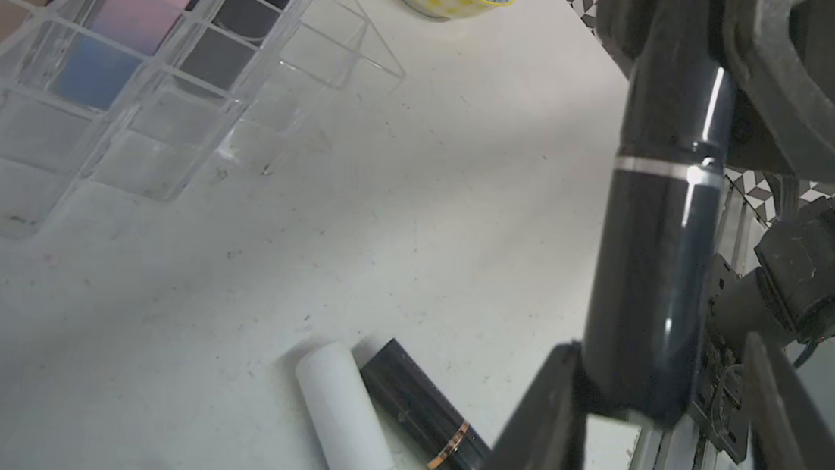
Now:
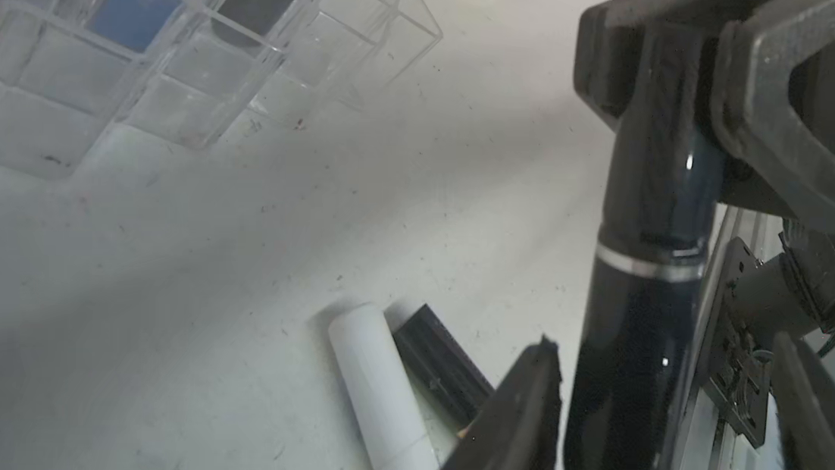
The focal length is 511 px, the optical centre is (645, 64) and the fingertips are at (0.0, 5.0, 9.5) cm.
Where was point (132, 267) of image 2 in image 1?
[98, 319]
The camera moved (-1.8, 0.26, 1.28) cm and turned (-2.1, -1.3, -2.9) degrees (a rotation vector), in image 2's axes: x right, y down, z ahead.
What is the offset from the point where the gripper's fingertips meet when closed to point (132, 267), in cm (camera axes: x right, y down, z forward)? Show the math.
In image 1: (98, 319)
Lens distortion: small, but non-square pixels can throw off triangulation
Depth: about 16.8 cm
Right of the camera: about -17.0 cm
Down from the camera: about 6.2 cm
From the fingertips = (right, down, depth) - fingertips = (-17.0, 6.2, 16.8) - (0.0, 5.0, 9.5) = (-17.0, 1.2, 7.3) cm
Between the fingers? no
